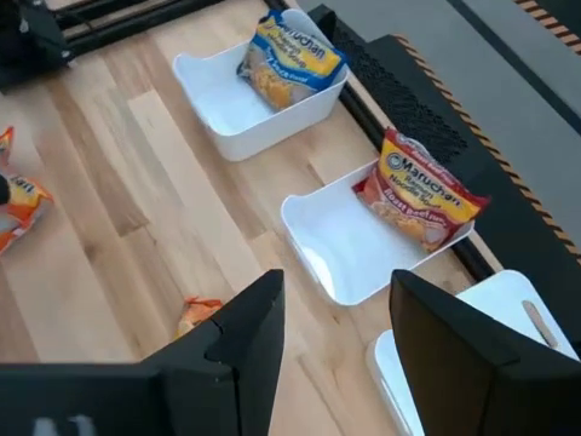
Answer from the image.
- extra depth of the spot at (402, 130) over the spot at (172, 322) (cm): 43.5
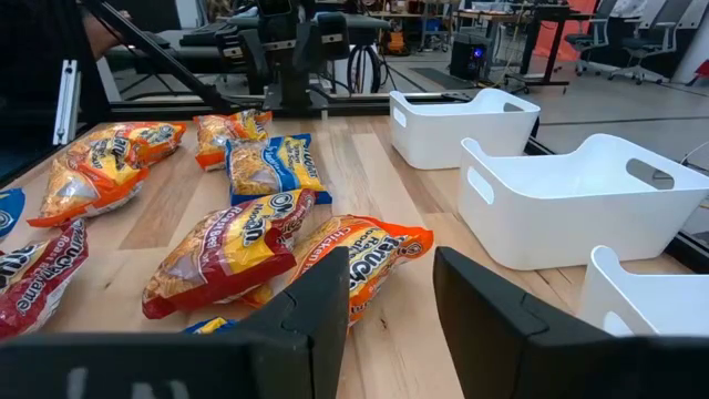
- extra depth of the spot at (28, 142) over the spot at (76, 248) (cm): 34.2
